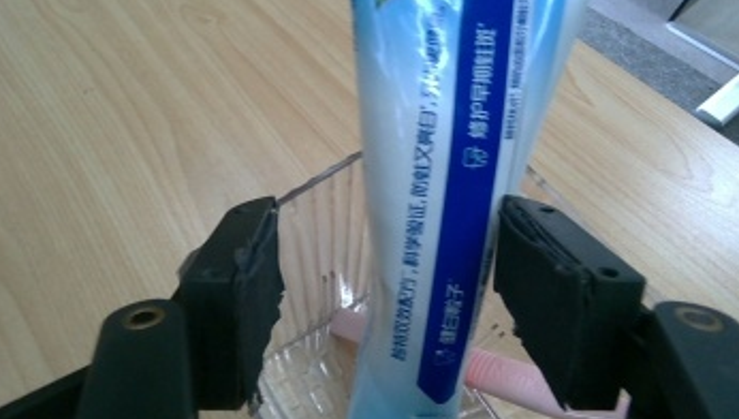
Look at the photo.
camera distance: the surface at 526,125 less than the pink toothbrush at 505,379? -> Yes.
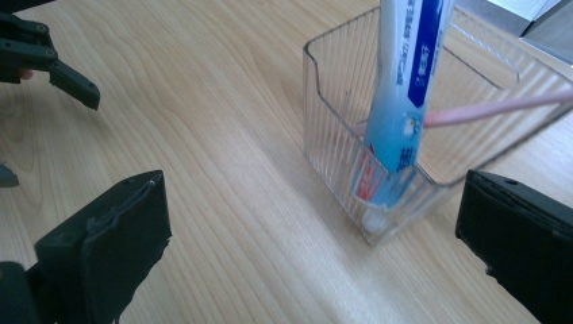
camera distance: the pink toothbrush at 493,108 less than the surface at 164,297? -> Yes.
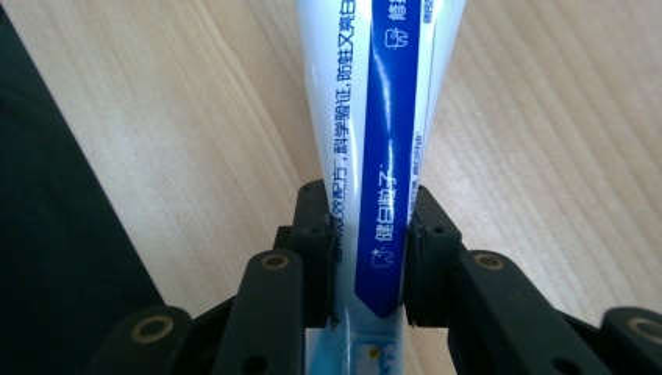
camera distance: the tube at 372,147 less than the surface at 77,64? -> Yes.
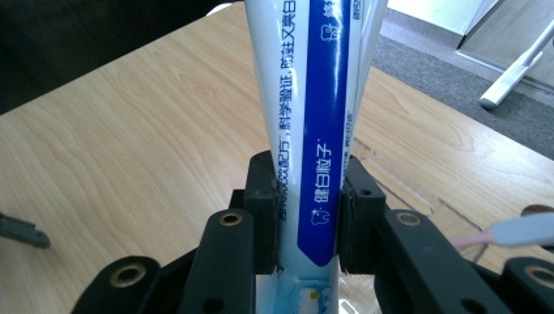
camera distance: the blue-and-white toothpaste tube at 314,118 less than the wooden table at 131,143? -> Yes.
